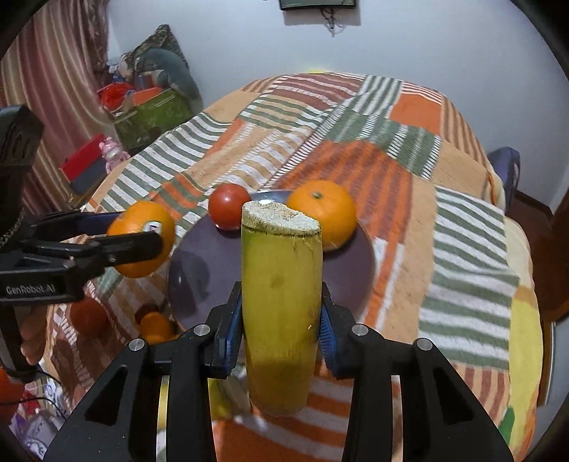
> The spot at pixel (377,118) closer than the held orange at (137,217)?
no
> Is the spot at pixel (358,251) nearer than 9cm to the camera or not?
no
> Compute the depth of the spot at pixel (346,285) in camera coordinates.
I'd say 17cm.
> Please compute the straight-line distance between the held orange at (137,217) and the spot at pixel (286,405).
Best guess: 15cm.
